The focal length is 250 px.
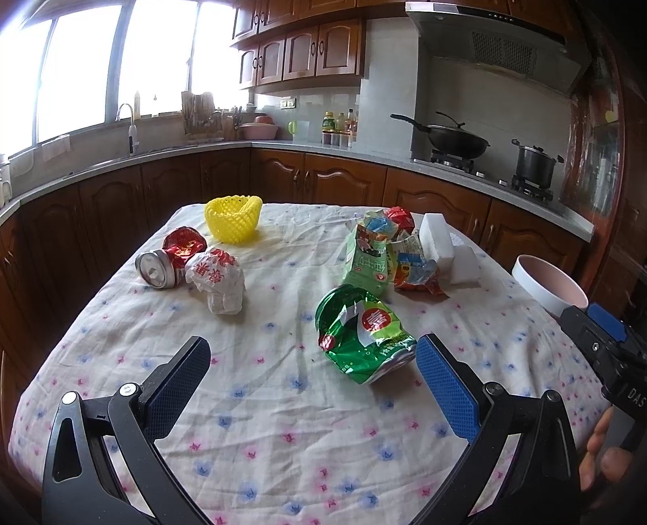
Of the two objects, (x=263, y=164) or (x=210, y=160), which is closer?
(x=210, y=160)

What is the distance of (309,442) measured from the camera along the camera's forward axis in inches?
5.42

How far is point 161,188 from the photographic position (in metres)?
1.12

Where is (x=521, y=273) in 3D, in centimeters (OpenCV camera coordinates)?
(37.9, 1.4, 33.2)

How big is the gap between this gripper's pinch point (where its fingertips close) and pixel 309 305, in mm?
139

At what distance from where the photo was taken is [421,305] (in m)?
0.28

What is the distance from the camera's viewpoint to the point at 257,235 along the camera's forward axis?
0.42 m

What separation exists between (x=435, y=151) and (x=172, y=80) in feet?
6.38

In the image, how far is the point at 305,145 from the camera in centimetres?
126.9

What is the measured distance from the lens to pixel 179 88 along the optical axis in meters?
1.40

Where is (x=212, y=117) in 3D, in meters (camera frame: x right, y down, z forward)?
(-0.707, -1.061, 1.466)

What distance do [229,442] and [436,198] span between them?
3.301ft

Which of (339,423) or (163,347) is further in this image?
(163,347)

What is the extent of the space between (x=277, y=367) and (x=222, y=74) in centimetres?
239.4

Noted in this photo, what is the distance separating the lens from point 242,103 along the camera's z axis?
188.4 cm

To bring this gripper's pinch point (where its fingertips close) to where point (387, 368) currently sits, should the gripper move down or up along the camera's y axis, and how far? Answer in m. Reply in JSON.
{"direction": "down", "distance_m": 0.035}

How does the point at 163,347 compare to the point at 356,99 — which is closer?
the point at 163,347

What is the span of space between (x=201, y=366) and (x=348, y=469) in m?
0.12

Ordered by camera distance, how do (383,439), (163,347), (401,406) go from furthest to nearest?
(163,347), (401,406), (383,439)

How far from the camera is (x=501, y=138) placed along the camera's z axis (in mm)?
950

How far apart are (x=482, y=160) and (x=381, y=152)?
0.60 metres

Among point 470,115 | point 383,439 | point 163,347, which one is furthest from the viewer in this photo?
point 470,115

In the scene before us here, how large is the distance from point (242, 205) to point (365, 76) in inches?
49.64

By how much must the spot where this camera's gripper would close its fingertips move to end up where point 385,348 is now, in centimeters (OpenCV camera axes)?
(5.5, 2.6, 4.0)

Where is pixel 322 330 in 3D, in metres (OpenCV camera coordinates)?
(0.009, 0.051, 0.193)

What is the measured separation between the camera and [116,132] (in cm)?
109.1

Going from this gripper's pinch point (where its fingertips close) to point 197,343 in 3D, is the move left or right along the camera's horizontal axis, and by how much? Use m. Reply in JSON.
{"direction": "left", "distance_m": 0.047}
